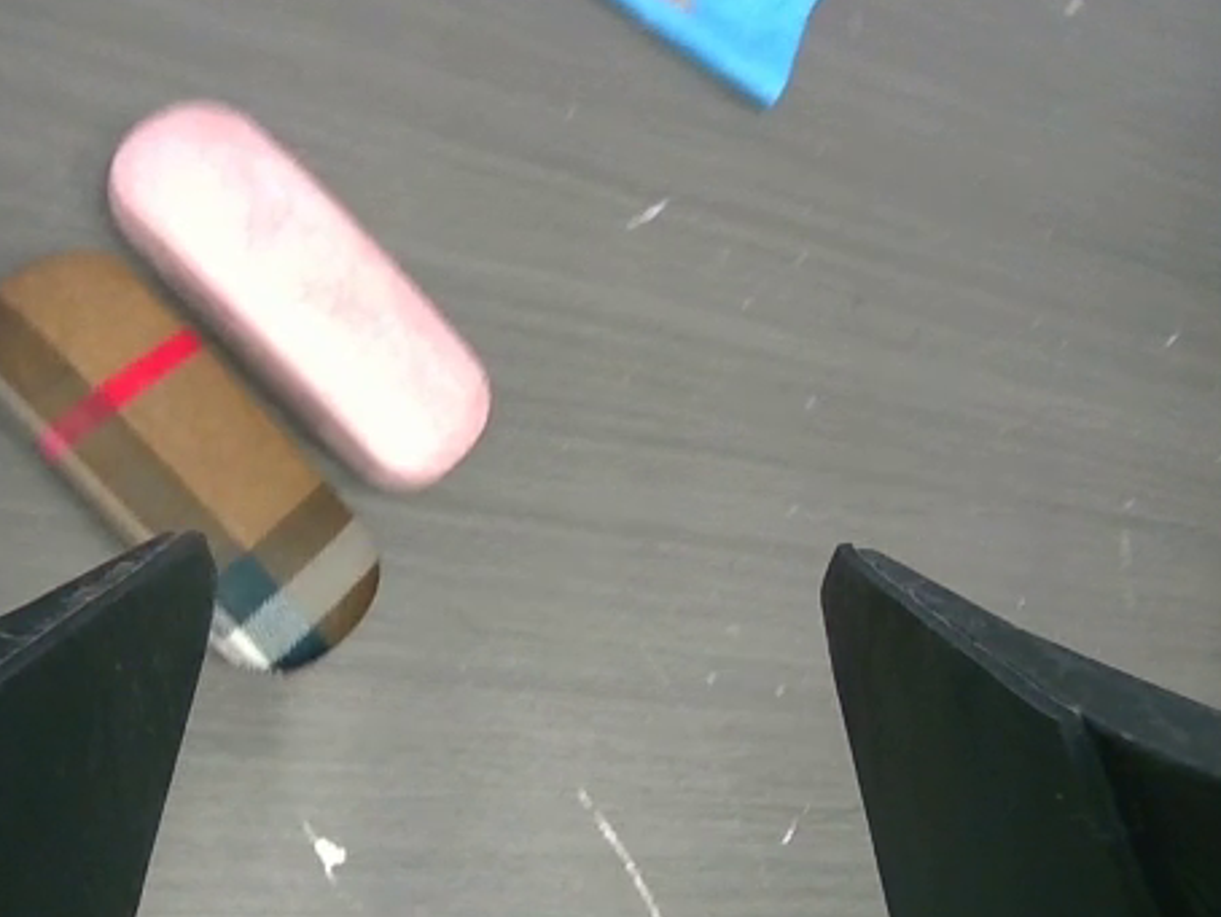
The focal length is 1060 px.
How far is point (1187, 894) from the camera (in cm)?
6.8
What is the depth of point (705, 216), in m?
0.48
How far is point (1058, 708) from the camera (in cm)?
8.6
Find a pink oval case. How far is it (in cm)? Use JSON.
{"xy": [216, 203], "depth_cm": 35.5}
